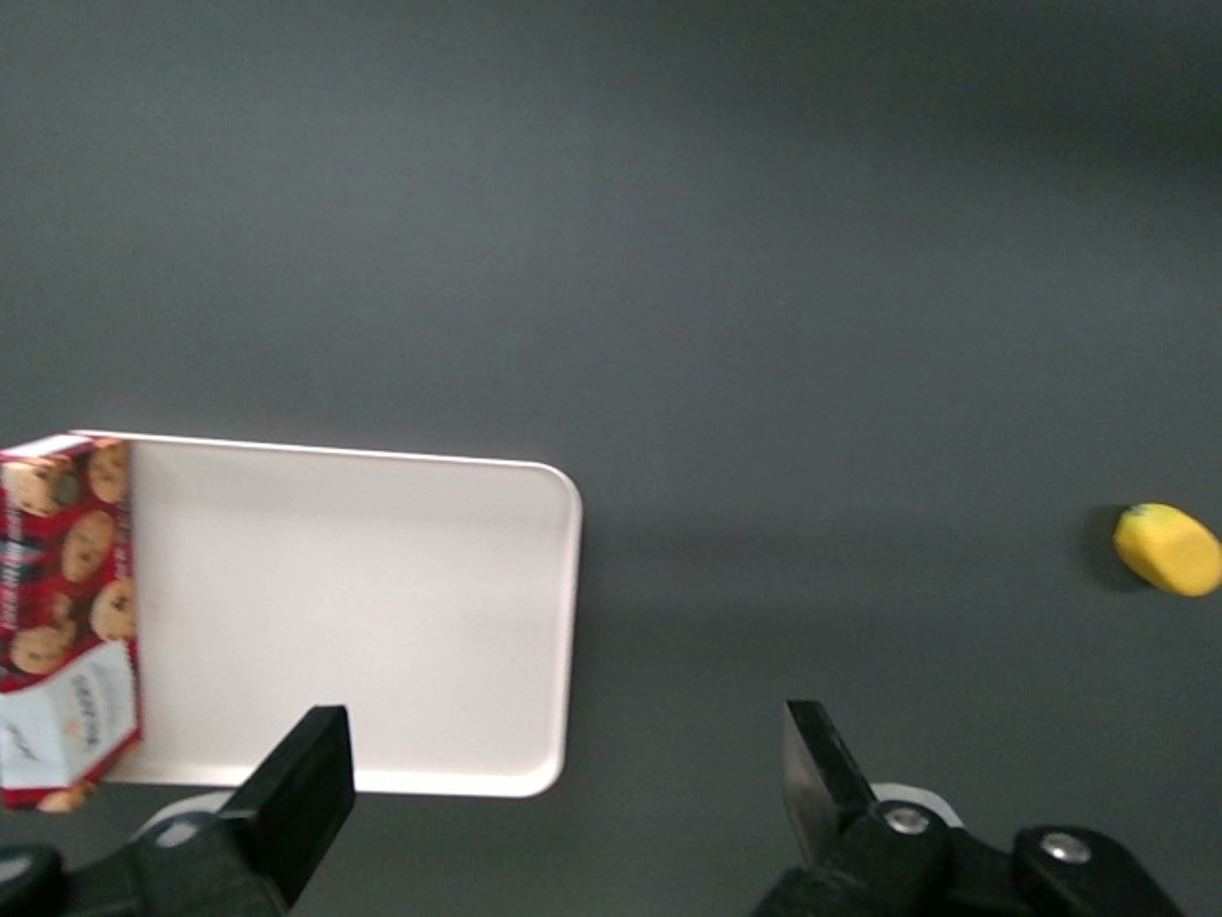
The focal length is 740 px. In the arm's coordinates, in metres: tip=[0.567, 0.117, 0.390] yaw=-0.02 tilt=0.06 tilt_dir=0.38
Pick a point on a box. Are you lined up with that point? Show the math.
Box: pixel (67, 612)
Where the gripper would land: (569, 466)
Offset right in the image ≈ -0.316 m
Offset up in the image ≈ -0.074 m
Image right, in the arm's axes = (cos(yaw), sin(yaw)) = (cos(-0.02), sin(-0.02)) = (1.000, -0.020)
Image up, in the arm's axes = (-sin(yaw), cos(yaw)) = (0.020, 1.000)
Move = offset right × image right + offset up × image up = -0.316 × (1.000, -0.020) + (-0.074) × (0.020, 1.000) = (-0.317, -0.068) m
Goal = tip + move = (0.567, 0.117) + (-0.317, -0.068) = (0.250, 0.049) m
Distance to move = √((-0.317)² + (-0.068)²) = 0.324 m
Lined up (within 0.02 m)? 0.324 ≥ 0.02, so no
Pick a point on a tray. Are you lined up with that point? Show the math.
Tray: pixel (344, 612)
Where the gripper would land: (569, 466)
Offset right in the image ≈ -0.166 m
Offset up in the image ≈ -0.102 m
Image right, in the arm's axes = (cos(yaw), sin(yaw)) = (cos(-0.02), sin(-0.02)) = (1.000, -0.020)
Image up, in the arm's axes = (-sin(yaw), cos(yaw)) = (0.020, 1.000)
Move = offset right × image right + offset up × image up = -0.166 × (1.000, -0.020) + (-0.102) × (0.020, 1.000) = (-0.168, -0.099) m
Goal = tip + move = (0.567, 0.117) + (-0.168, -0.099) = (0.399, 0.018) m
Distance to move = √((-0.168)² + (-0.099)²) = 0.195 m
Lined up (within 0.02 m)? 0.195 ≥ 0.02, so no
